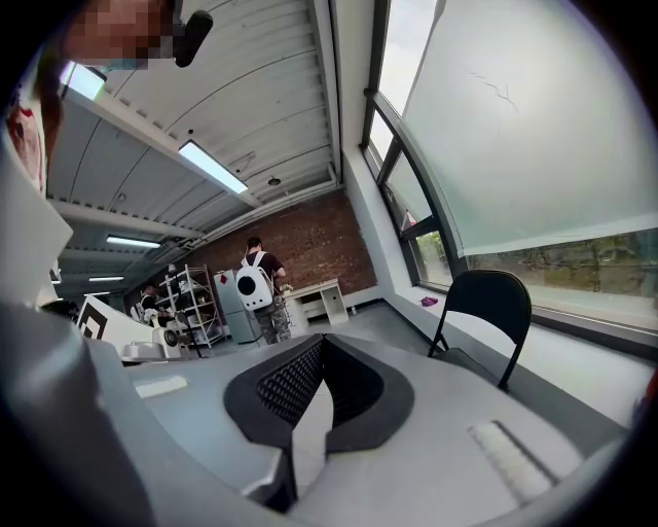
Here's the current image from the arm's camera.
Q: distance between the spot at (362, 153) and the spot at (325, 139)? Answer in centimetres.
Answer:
Close to 61 cm.
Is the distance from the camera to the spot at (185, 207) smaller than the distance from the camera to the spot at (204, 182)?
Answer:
no
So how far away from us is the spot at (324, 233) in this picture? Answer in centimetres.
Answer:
It's 313 cm away.
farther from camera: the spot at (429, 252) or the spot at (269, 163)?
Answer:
The spot at (269, 163), by depth.
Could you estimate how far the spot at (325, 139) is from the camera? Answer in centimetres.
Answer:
The depth is 202 cm.
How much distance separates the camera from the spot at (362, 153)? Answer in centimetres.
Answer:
The spot at (362, 153) sits about 197 cm away.
